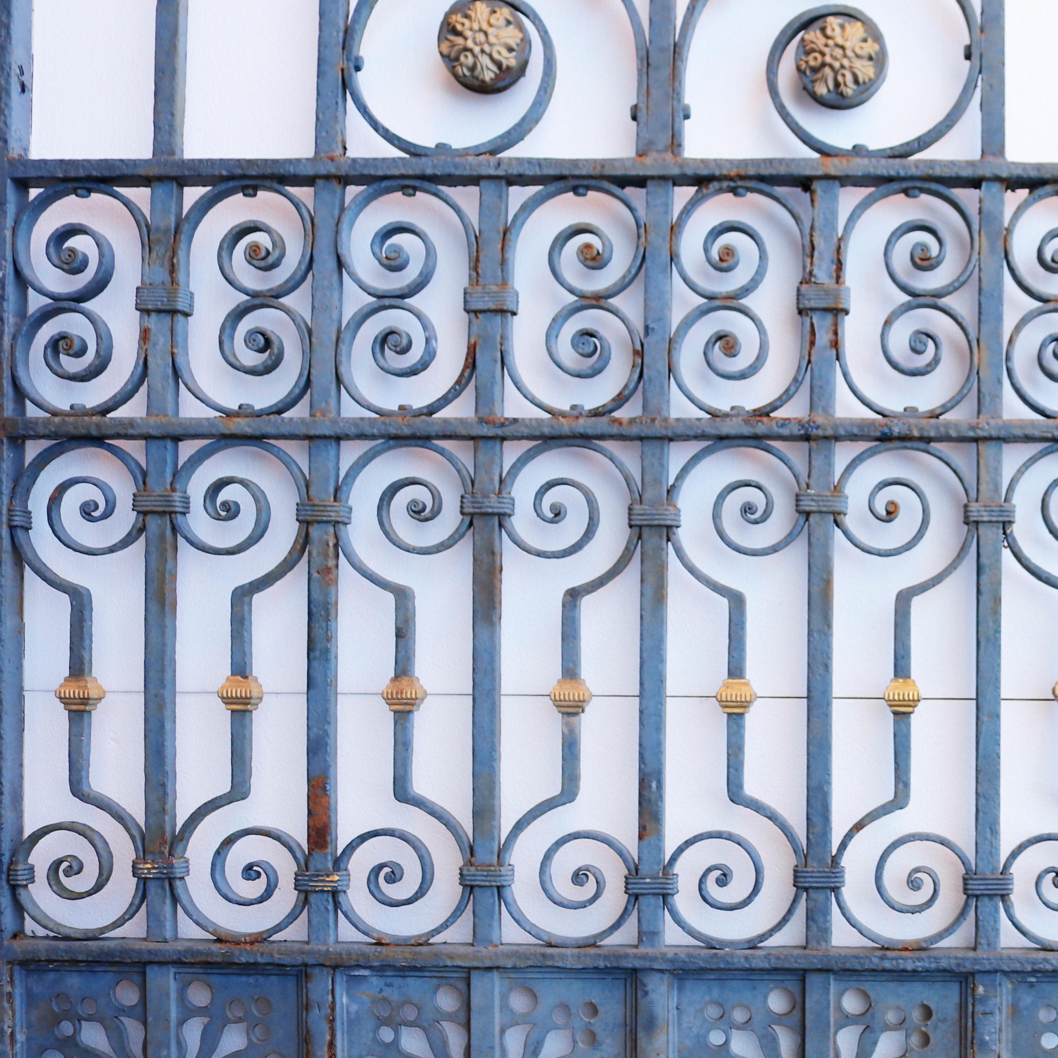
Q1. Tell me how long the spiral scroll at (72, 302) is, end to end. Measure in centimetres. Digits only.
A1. 17.2

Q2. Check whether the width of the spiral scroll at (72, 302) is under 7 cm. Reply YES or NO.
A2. NO

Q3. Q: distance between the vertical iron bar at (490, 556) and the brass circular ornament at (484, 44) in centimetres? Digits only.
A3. 37.4

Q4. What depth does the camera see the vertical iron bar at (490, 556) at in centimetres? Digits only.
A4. 105.1

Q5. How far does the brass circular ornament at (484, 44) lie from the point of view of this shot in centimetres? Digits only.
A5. 104.7

